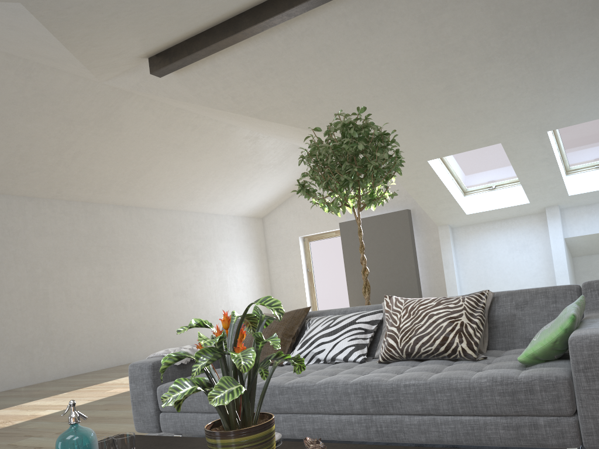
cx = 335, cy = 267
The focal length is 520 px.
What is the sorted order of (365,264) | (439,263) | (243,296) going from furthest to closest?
(243,296)
(439,263)
(365,264)

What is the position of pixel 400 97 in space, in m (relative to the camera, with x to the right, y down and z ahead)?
(0.78, -2.06, 6.27)

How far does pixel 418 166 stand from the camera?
302 inches

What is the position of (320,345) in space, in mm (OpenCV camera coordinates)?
(-84, 432, 2861)

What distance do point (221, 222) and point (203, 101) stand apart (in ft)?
16.5

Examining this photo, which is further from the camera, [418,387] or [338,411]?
[338,411]

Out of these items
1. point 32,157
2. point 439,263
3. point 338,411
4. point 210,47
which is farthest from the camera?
point 439,263

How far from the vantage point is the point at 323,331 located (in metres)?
2.91

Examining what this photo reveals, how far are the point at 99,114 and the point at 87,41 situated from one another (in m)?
2.66

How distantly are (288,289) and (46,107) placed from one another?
697cm

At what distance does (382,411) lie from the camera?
216cm

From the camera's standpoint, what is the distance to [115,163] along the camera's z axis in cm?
802

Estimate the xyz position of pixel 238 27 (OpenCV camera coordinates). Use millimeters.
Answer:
(-972, -2409, 5199)

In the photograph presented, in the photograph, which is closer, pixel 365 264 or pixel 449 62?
pixel 365 264

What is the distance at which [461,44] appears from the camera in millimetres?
5437

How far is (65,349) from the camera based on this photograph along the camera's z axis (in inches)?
314

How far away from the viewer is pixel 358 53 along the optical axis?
565cm

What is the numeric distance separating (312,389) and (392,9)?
4.18 metres

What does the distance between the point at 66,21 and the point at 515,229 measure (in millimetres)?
7350

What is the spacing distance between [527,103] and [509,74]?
0.60 metres

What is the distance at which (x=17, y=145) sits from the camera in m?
6.70

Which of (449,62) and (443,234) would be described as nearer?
(449,62)

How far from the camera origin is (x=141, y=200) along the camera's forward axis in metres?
9.35
